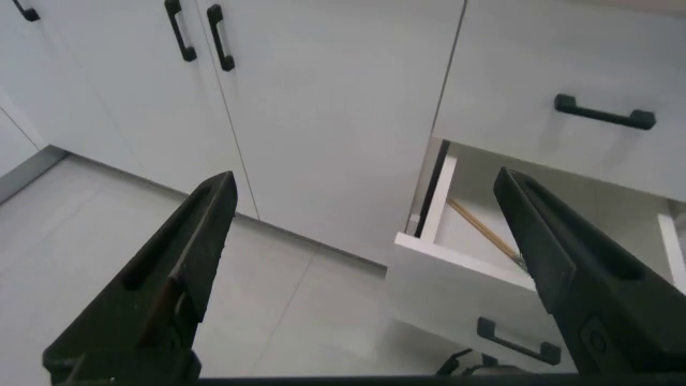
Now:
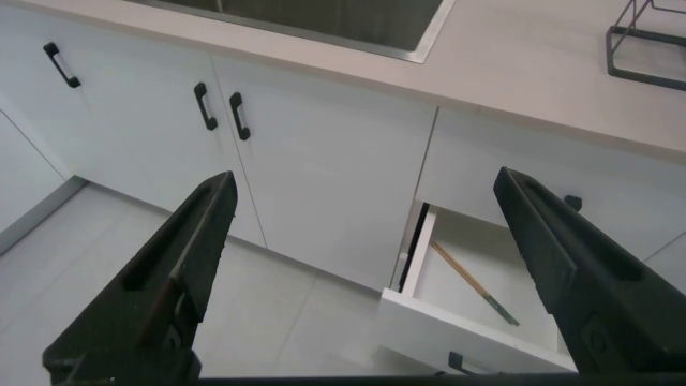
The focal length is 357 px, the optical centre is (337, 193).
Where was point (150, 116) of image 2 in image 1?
[120, 53]
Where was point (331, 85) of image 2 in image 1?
out of view
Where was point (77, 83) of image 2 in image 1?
[35, 16]
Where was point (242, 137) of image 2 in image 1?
[226, 68]
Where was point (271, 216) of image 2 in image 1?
[262, 176]
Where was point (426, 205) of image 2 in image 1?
[445, 144]
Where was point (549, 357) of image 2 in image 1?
hidden
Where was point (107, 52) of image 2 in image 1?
out of view
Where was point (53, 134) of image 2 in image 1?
[19, 92]
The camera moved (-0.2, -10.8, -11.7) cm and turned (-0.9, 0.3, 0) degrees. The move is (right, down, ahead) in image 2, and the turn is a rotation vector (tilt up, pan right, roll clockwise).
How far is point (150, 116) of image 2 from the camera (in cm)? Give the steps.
Match in image 1: (120, 53)
Lens distortion: small
Corrected for the turn = (120, 53) rotated by (0.9, -0.3, 0) degrees = (116, 46)
Parallax in y = 46 − 116 = -70 px
Pixels from centre = 46 − 193 = -147 px
Depth = (focal length × move down − pixels from centre × move ahead) / parallax = (357 × (-10.8) − (-147) × (-11.7)) / (-70) = (-3855.6 − 1719.9) / (-70) = -5575.5 / (-70) = 79.7 cm
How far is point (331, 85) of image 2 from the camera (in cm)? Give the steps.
Match in image 1: out of view, so can't triangulate
Depth ≈ 54.6 cm
